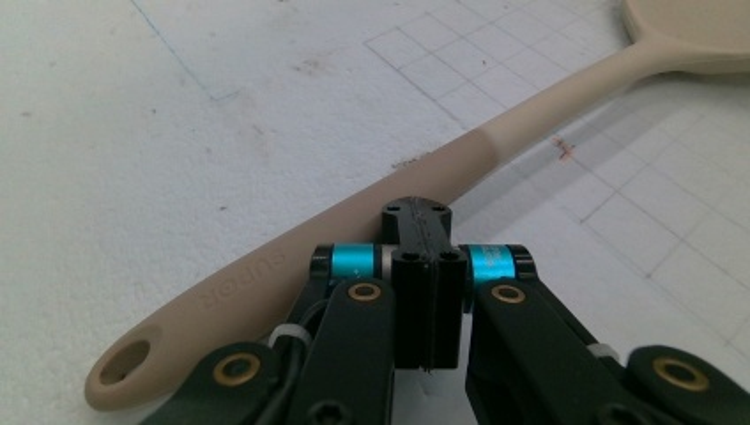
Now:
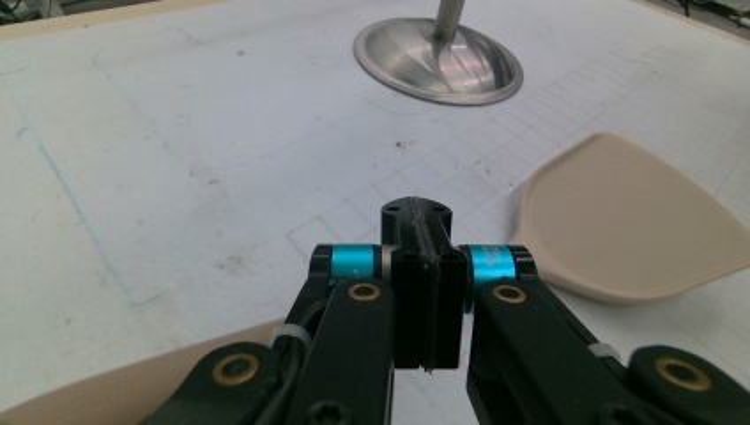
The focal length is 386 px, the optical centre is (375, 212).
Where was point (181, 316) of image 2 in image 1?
[260, 108]
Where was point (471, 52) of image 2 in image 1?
out of view
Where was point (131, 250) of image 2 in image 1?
[206, 56]
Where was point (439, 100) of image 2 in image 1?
out of view
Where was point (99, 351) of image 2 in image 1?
[185, 134]
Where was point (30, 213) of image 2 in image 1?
[109, 28]
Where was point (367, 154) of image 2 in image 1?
out of view
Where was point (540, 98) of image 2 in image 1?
out of view
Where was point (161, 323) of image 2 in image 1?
[242, 113]
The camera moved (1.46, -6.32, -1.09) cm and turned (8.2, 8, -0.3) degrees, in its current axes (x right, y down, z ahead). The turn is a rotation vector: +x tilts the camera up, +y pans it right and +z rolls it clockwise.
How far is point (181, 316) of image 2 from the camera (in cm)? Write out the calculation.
Match in image 1: (260, 108)
Lens distortion: small
Corrected for the turn = (260, 108) rotated by (-8.2, -8, 0.3) degrees = (203, 161)
Parallax in y = 161 - 316 = -155 px
Pixels from centre = 161 - 212 = -51 px
Depth = (focal length * move down - pixels from centre * move ahead) / parallax = (386 * (-6.32) - (-51) * (-1.09)) / (-155) = (-2439.52 - 55.59) / (-155) = -2495.11 / (-155) = 16.1 cm
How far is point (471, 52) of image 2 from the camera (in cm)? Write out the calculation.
Match in image 1: out of view, so can't triangulate
Depth ≈ 33.6 cm
